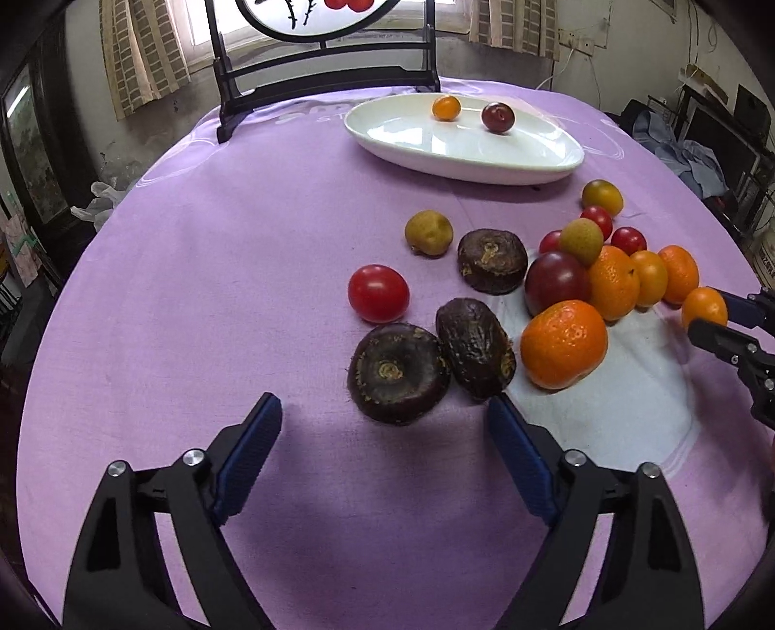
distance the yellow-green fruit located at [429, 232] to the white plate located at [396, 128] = 212 millimetres
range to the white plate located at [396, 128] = 293 millimetres
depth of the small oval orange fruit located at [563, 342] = 102 millimetres
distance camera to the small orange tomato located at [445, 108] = 300 millimetres
